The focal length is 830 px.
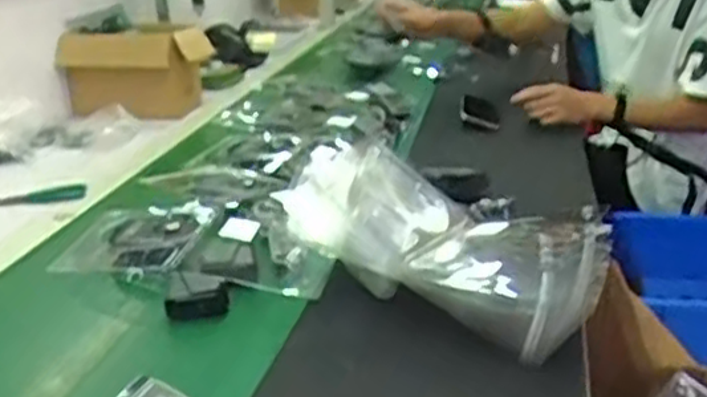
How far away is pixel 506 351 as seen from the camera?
2.669 ft

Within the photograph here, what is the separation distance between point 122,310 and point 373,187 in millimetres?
338

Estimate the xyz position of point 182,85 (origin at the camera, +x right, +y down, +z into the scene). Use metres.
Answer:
(-0.357, -0.235, 1.746)

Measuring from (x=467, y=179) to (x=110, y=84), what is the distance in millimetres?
806

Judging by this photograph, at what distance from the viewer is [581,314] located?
2.828ft

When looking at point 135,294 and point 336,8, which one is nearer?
point 135,294

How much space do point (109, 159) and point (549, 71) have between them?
140.6 cm

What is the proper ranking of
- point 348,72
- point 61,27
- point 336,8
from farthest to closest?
point 336,8 > point 348,72 > point 61,27

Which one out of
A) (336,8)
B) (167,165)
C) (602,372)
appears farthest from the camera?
(336,8)

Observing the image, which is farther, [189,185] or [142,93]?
[142,93]

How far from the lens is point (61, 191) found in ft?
4.131

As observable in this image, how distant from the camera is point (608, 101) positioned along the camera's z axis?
5.236ft

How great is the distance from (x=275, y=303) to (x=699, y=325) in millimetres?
729

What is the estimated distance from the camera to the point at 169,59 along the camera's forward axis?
1638 millimetres

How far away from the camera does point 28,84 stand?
5.089 feet

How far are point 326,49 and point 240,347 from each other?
1416 mm

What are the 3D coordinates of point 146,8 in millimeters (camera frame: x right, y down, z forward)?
(-480, -440, 1943)

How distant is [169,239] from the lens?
102.8cm

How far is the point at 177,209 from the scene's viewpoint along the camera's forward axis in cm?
114.0

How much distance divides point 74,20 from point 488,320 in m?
1.221

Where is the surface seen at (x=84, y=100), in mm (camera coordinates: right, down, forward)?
(-539, -196, 1676)

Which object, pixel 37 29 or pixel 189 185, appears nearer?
pixel 189 185

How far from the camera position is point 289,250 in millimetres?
976
